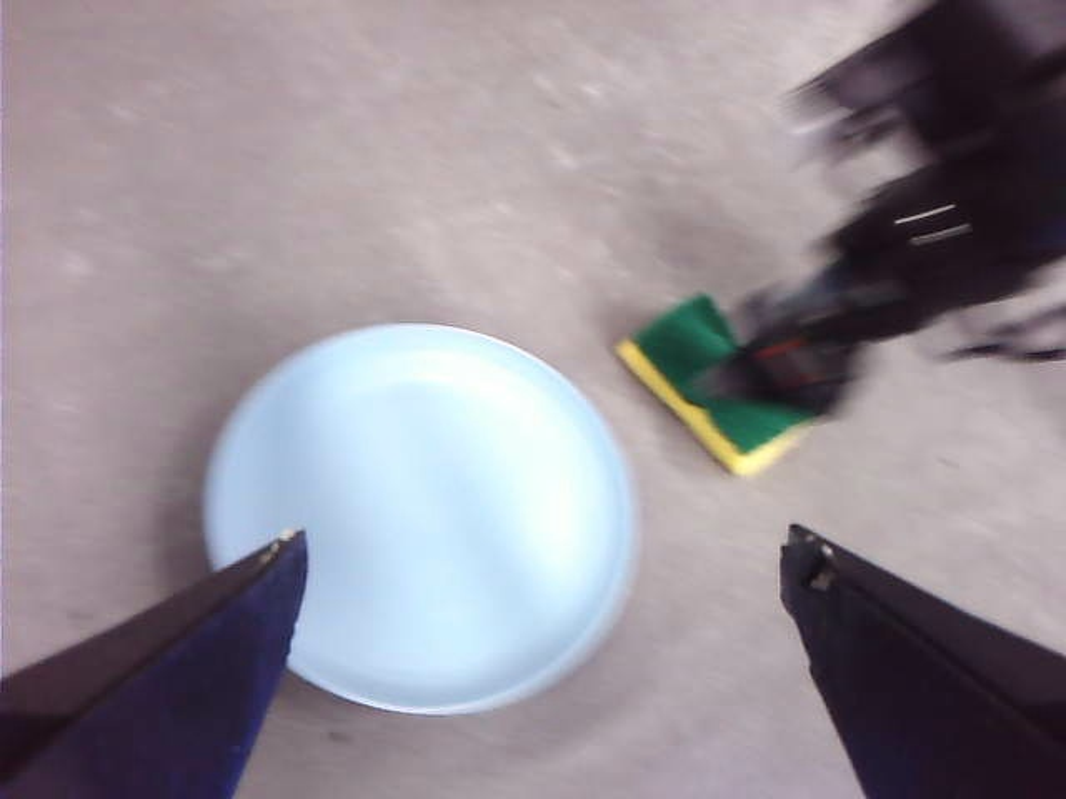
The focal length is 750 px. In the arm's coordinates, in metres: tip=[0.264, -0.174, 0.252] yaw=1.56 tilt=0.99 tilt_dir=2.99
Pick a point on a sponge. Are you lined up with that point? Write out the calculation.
Sponge: at (685, 343)
Spot straight below the gripper: (430, 784)
Error right in the image ≈ 0.125 m
Error up in the image ≈ 0.231 m
Image right, in the arm's axes = (cos(yaw), sin(yaw)) = (cos(1.56), sin(1.56)) = (0.011, 1.000)
Image up, in the arm's axes = (-sin(yaw), cos(yaw)) = (-1.000, 0.011)
Move = error right · image right + error up · image up = 0.125 · (0.011, 1.000) + 0.231 · (-1.000, 0.011) = (-0.230, 0.128) m
New position = tip + move = (0.264, -0.174) + (-0.230, 0.128) = (0.034, -0.046) m
Distance to move = √((-0.230)² + 0.128²) = 0.263 m
Lined up (within 0.02 m)? 0.263 ≥ 0.02, so no
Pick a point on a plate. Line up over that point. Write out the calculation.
Plate: at (420, 508)
Spot straight below the gripper: (430, 784)
Error right in the image ≈ -0.017 m
Error up in the image ≈ 0.123 m
Image right, in the arm's axes = (cos(yaw), sin(yaw)) = (cos(1.56), sin(1.56)) = (0.011, 1.000)
Image up, in the arm's axes = (-sin(yaw), cos(yaw)) = (-1.000, 0.011)
Move = error right · image right + error up · image up = -0.017 · (0.011, 1.000) + 0.123 · (-1.000, 0.011) = (-0.123, -0.016) m
New position = tip + move = (0.264, -0.174) + (-0.123, -0.016) = (0.141, -0.190) m
Distance to move = √((-0.123)² + (-0.016)²) = 0.124 m
Lined up already (within 0.02 m)? 0.124 ≥ 0.02, so no
